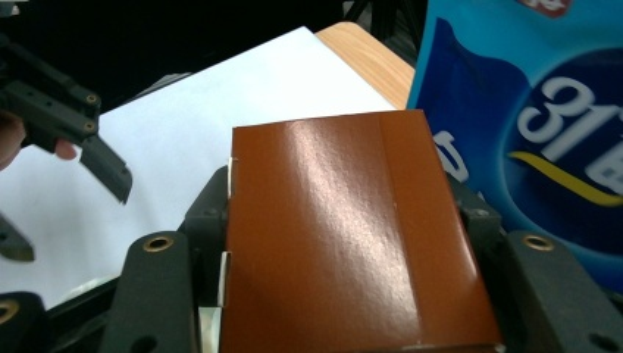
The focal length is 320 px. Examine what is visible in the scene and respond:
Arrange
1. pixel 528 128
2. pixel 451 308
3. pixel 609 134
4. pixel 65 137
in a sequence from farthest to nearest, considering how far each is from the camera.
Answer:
pixel 65 137 → pixel 528 128 → pixel 609 134 → pixel 451 308

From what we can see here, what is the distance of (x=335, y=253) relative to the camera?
71 millimetres

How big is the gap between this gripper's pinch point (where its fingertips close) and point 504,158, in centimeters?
7.3

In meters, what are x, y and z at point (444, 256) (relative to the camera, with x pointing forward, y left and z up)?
(0.069, -0.029, -0.017)

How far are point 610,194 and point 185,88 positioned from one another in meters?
0.45

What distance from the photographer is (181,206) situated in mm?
343

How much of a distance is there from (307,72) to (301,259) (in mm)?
396

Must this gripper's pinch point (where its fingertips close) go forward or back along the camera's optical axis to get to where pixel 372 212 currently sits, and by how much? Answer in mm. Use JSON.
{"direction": "back", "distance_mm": 36}

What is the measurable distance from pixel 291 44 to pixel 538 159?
1.359 feet

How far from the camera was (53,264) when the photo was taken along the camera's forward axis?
32.5cm

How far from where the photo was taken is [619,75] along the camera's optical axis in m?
0.09

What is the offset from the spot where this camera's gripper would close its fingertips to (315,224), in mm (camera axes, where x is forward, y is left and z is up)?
(-37, 8, -5)

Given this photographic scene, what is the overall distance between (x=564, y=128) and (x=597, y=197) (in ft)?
0.08

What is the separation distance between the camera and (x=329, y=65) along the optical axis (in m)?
0.44

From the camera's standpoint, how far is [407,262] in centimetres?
6.9

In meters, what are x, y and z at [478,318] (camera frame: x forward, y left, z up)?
(0.062, -0.033, -0.028)

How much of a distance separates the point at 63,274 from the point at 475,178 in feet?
1.24

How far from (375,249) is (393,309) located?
0.01 m

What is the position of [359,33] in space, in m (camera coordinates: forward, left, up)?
(0.495, -0.075, 0.222)

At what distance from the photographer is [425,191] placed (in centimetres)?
7.8

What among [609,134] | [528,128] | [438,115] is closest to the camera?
[609,134]

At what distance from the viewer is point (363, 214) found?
7.6 cm

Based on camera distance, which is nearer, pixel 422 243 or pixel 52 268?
pixel 422 243

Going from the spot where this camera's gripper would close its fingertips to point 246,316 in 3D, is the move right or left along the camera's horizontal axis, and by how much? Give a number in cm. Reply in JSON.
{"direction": "left", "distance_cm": 2.2}

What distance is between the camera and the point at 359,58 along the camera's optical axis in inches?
18.18

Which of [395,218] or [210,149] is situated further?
[210,149]

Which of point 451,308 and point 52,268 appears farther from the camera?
point 52,268
